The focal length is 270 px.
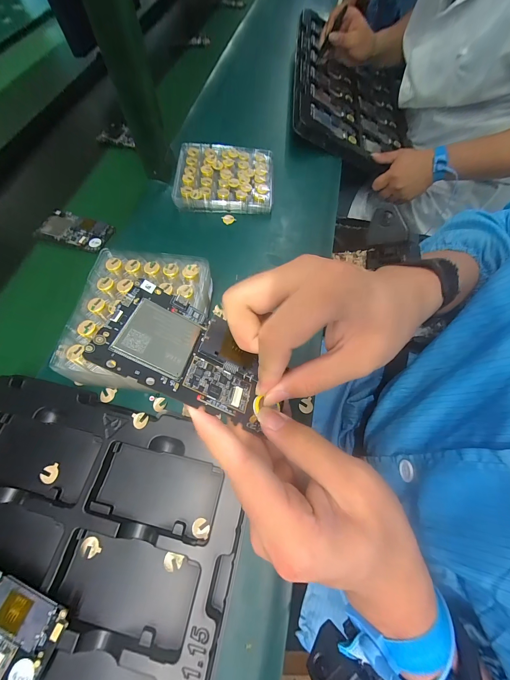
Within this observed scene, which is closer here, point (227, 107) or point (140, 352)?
point (140, 352)

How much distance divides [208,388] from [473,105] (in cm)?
81.8

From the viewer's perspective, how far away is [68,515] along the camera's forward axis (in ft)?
0.91

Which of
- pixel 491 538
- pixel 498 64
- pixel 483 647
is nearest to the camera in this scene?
pixel 491 538

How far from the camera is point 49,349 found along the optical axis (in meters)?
0.50

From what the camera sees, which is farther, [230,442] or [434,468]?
[434,468]

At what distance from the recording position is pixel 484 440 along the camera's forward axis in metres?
0.20

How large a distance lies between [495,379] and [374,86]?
34.97 inches

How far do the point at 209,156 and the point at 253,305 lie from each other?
466 mm

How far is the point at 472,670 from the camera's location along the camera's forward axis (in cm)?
15.7

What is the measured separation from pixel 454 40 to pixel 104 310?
2.662ft

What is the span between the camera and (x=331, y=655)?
18.1cm

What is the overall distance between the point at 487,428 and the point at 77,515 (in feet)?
1.24

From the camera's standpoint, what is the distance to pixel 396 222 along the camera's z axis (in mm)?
216

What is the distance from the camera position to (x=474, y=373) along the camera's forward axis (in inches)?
9.09

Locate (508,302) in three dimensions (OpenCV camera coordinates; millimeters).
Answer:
(215, -32, 229)

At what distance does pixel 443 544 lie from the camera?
0.642 ft

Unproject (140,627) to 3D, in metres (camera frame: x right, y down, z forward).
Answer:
(-0.106, 0.267, 0.251)

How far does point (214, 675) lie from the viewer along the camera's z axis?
23.5cm

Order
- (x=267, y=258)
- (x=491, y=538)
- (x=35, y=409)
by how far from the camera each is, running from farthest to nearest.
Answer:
(x=267, y=258) → (x=35, y=409) → (x=491, y=538)

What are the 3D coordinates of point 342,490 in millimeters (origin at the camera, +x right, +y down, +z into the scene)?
(49, 84, 152)

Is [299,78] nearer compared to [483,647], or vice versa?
[483,647]

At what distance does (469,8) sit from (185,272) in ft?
2.32
